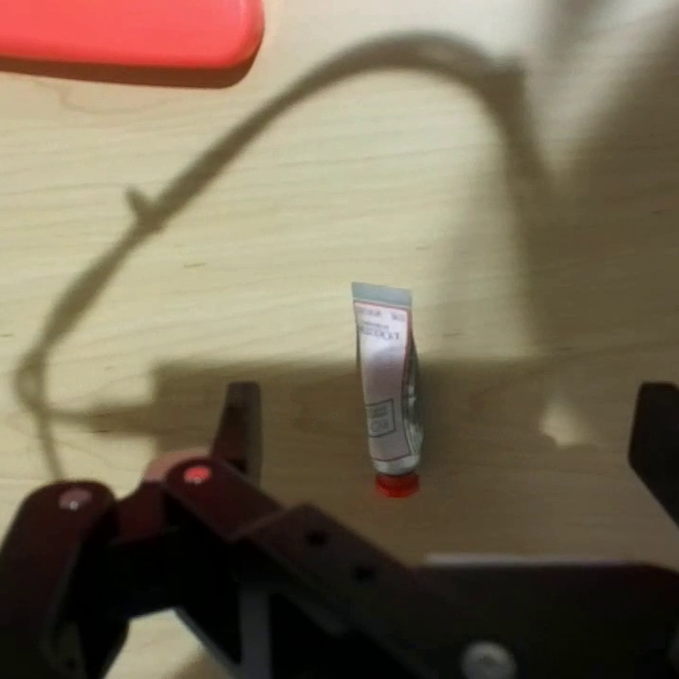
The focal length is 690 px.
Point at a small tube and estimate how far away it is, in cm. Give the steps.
Pixel: (387, 387)
Endpoints: (380, 286), (401, 497)
Size in the image = sqrt((401 - 380)^2 + (497 - 286)^2) = 212 px
True size ≈ 8.2 cm
Distance from the camera = focal length * true size / size in the image = 690 * 8.2 / 212 = 26.7 cm
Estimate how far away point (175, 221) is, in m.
0.259
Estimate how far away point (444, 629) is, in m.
0.073
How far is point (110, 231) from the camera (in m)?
0.264
